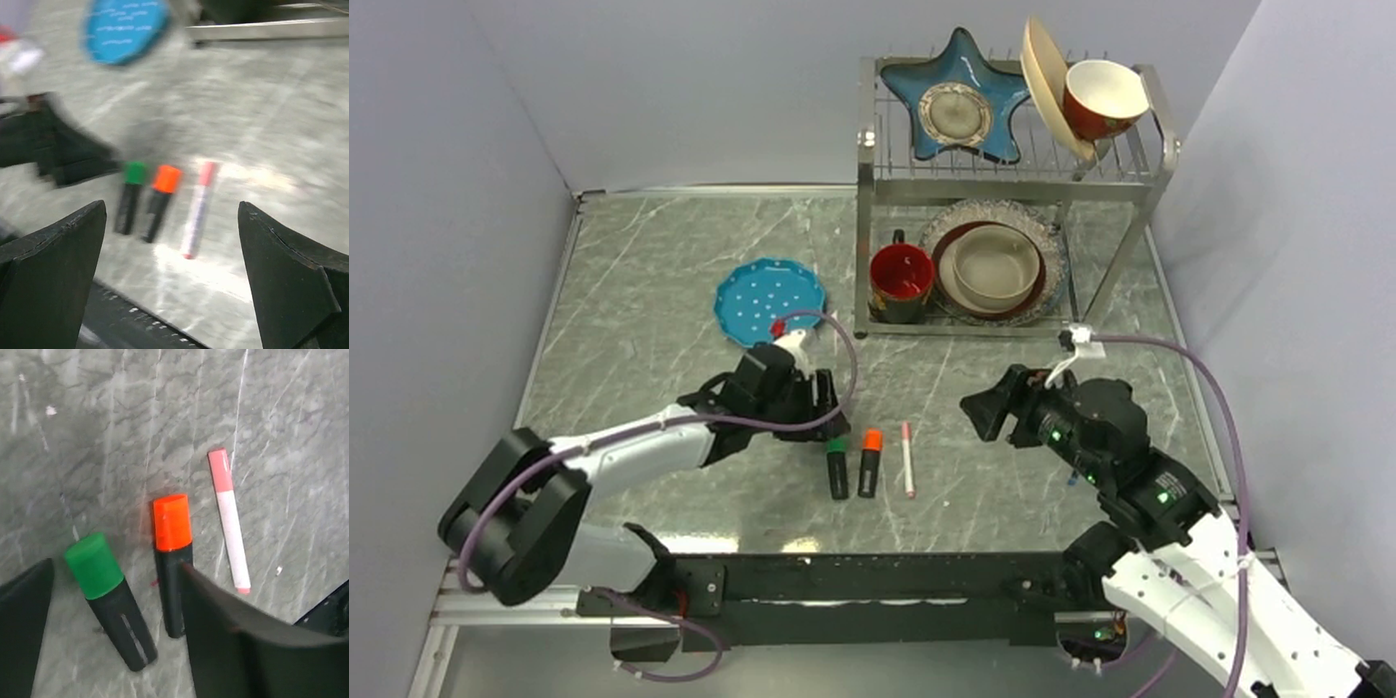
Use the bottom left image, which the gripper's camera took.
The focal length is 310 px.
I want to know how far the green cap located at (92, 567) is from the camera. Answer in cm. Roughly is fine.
18 centimeters
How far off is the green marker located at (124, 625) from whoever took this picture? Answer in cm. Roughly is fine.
20 centimeters
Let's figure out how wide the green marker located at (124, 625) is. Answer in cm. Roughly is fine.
3 centimeters
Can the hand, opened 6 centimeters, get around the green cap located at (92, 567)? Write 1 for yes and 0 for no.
1
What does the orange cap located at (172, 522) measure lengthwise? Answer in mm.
36 millimeters
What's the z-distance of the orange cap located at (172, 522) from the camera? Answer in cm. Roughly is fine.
20 centimeters
